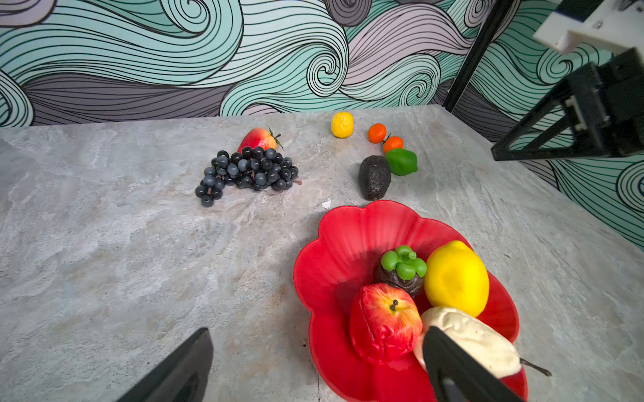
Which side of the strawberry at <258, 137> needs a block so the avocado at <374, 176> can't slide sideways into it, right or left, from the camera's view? right
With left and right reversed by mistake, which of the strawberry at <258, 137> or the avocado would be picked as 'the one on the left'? the avocado
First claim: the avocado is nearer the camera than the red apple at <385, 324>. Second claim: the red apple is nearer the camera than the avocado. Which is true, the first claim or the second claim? the second claim
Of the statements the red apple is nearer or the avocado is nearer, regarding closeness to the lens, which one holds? the red apple is nearer
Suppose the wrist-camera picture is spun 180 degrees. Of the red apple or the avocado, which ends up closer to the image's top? the red apple
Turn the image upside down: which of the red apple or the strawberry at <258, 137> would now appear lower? the strawberry
